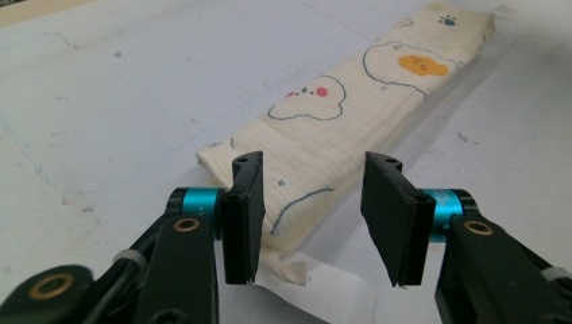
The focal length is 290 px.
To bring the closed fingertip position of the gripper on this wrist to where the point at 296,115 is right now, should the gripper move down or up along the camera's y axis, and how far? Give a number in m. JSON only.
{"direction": "up", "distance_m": 0.037}

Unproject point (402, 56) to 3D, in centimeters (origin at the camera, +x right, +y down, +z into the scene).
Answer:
(9.4, -8.5, 23.4)

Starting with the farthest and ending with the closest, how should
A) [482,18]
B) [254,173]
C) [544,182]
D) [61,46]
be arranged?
[482,18], [61,46], [544,182], [254,173]

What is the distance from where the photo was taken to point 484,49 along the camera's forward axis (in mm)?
304

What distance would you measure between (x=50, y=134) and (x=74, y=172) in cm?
3.8

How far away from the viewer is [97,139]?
0.190 m

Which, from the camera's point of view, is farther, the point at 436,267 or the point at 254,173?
the point at 436,267

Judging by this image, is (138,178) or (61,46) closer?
(138,178)

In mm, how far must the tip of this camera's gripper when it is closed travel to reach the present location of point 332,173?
48

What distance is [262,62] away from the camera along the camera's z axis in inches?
9.96

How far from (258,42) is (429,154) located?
0.177m

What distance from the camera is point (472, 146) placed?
218 millimetres

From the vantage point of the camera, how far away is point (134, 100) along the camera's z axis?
21.3cm

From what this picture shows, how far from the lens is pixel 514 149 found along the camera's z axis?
0.221 meters

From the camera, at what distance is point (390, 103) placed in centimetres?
19.3

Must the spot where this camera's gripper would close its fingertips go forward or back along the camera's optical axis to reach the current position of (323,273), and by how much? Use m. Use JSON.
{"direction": "forward", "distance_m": 0.038}

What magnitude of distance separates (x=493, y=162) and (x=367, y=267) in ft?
0.432

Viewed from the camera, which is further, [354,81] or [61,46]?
[61,46]

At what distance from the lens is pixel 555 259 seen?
0.562 ft

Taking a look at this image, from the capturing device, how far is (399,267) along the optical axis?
7.7 cm

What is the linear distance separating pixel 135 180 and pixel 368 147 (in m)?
0.141

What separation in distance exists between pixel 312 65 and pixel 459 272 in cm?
22.3

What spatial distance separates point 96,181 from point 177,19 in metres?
0.184

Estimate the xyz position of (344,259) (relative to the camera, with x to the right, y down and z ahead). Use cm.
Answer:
(3.2, 5.3, 15.9)

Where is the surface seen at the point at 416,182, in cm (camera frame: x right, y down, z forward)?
(8.6, 1.4, 19.3)

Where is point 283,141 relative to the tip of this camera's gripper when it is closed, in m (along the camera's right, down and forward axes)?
(-0.011, -0.020, 0.056)

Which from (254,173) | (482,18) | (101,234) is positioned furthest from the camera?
(482,18)
